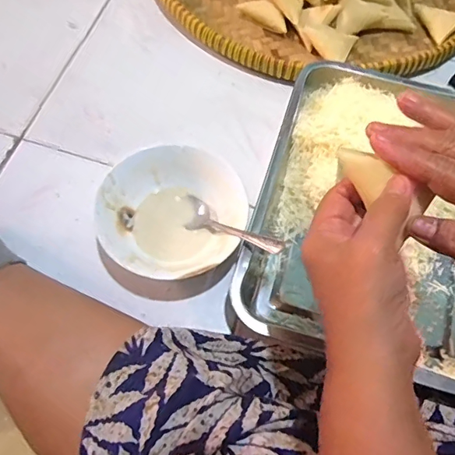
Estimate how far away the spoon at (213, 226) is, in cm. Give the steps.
Edges: (187, 197), (284, 247)
True size parallel to the image plane: about 10.6 cm
Apparent size = sqrt((284 - 187)^2 + (247 - 197)^2) = 109 px
Focal length: about 460 px
Depth = focal length * true size / apparent size = 460 * 10.6 / 109 = 44.7 cm
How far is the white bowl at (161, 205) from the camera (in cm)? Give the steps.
Edges: (94, 212), (248, 212)
True size parallel to the image plane: about 15.7 cm
Apparent size = 248 - 94 = 154 px
Depth = focal length * true size / apparent size = 460 * 15.7 / 154 = 46.9 cm
